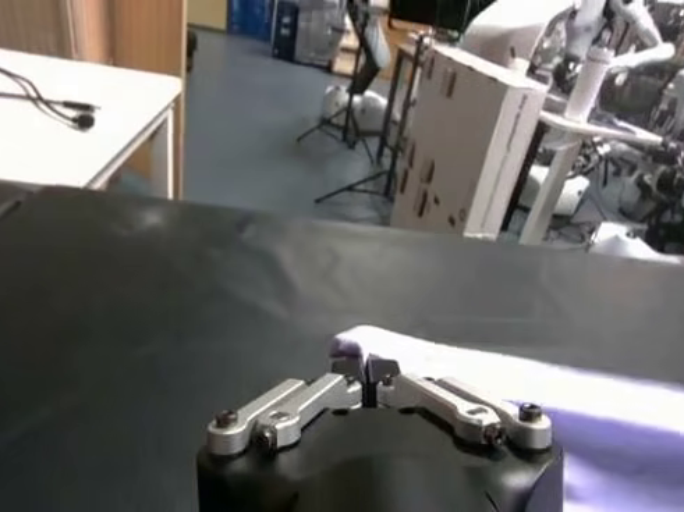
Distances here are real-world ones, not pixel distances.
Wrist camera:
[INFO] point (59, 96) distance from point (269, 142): 2.45 m.
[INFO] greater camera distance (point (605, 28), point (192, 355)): Point (605, 28).
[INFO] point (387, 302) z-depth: 0.40 m.
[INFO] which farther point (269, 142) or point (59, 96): Point (269, 142).
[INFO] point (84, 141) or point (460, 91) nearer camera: Point (84, 141).
